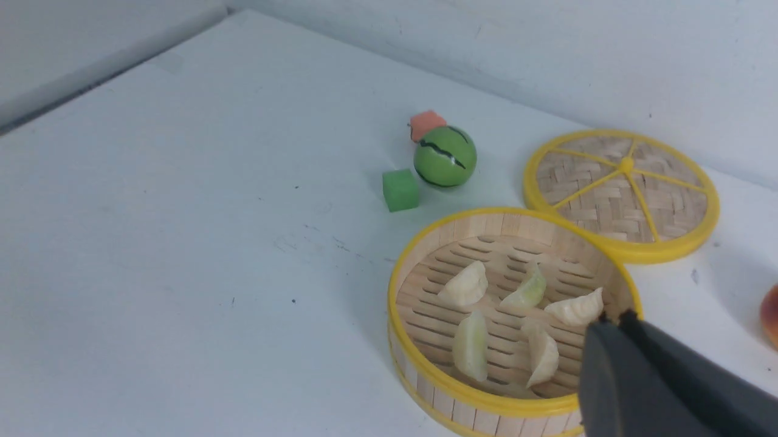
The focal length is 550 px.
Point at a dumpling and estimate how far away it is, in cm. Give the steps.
Pixel: (576, 311)
Endpoints: (556, 318), (603, 303)
Size in the image = √((603 - 556)² + (318 - 303)²) = 49 px
Physical size ≈ 4.4 cm
Depth = focal length · physical size / size in the image = 550 · 4.4 / 49 = 49.4 cm
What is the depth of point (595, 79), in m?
0.731
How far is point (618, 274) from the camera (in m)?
0.503
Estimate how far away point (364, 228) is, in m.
0.637
